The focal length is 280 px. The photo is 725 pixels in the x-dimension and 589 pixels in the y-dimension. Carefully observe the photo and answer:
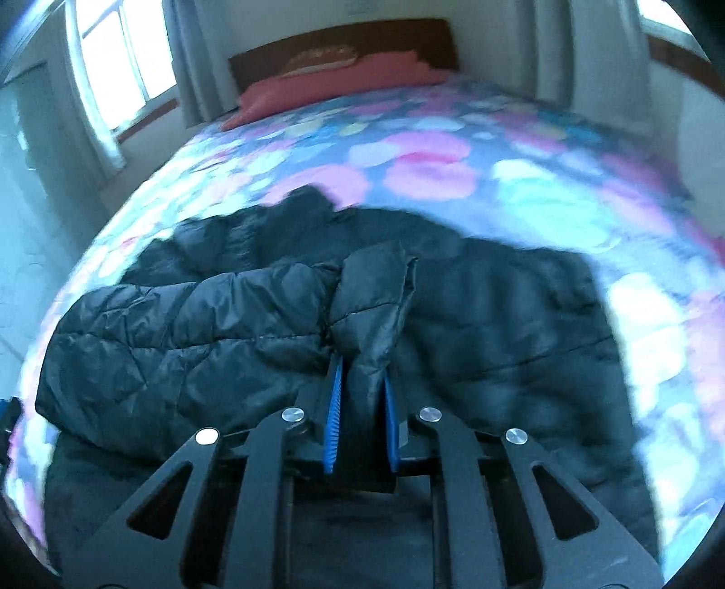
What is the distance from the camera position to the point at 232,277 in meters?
0.162

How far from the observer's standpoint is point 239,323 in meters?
0.145

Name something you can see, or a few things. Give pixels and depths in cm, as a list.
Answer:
- jacket (375, 303): 12.1 cm

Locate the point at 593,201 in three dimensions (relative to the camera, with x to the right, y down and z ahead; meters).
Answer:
(0.281, -0.113, 0.240)

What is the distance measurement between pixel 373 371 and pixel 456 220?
20.0 cm

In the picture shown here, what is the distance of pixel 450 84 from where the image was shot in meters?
0.815

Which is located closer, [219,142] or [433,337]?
[433,337]

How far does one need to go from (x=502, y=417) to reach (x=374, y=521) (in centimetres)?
8.1

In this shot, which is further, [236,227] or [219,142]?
[219,142]

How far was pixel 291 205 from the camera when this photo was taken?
0.253m

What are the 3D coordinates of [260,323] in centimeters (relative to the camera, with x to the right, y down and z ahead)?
(-5.6, 1.6, 14.4)

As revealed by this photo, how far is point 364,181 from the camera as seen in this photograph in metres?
0.334

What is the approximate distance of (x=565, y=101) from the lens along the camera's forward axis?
0.416 meters

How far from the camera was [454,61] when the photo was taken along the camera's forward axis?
1.085 m

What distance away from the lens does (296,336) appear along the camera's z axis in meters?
0.139

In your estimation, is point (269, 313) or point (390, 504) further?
point (269, 313)

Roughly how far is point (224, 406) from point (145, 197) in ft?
2.691

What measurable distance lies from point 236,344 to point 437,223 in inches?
6.81
